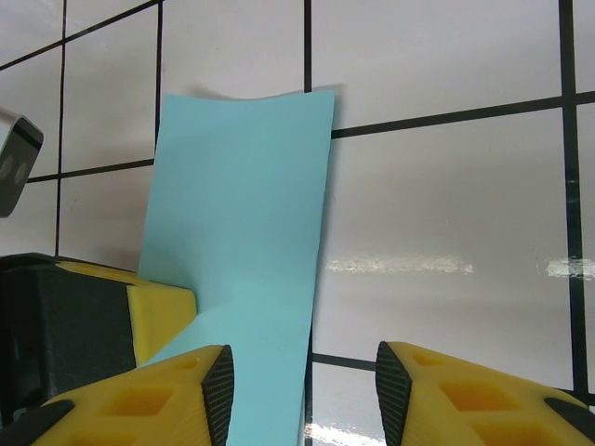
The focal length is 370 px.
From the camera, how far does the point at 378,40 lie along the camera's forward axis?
0.158 m

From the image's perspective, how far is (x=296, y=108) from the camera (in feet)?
0.575

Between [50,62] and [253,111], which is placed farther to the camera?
[50,62]

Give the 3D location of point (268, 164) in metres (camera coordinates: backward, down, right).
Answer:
(-0.181, -0.031, -0.014)

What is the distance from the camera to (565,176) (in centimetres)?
12.5

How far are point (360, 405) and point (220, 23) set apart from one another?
0.204 metres

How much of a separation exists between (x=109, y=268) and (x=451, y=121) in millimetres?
190

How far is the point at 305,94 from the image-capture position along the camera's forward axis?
17.3cm

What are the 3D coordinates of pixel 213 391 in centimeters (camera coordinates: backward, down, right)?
(-8.2, 3.7, -1.9)

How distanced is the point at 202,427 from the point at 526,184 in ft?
0.423

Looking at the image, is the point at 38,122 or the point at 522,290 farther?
the point at 38,122

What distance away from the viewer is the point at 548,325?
0.412 feet

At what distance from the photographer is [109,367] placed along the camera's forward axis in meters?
0.151

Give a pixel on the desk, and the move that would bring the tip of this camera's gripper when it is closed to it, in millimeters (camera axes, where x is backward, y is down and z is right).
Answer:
[446, 186], offset (-50, -50, 56)

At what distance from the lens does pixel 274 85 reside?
181mm

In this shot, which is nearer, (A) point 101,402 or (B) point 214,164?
(A) point 101,402

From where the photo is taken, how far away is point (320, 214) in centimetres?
16.7

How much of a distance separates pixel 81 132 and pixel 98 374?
0.583 ft
